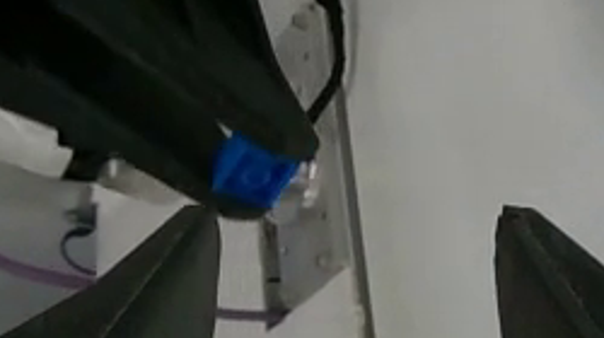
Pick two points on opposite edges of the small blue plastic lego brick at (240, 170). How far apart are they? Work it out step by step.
True size ≈ 1.8 cm
Opposite edges: (215, 159), (284, 189)
Size in the image = √((284 - 215)² + (189 - 159)²) = 75 px
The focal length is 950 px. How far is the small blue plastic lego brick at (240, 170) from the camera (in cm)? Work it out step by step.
Depth = focal length · true size / size in the image = 950 · 1.8 / 75 = 22.8 cm
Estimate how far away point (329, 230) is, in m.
0.593
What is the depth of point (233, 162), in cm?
22.8
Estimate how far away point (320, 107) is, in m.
0.614
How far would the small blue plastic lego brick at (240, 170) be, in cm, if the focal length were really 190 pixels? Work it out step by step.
Depth = focal length · true size / size in the image = 190 · 1.8 / 75 = 4.6 cm
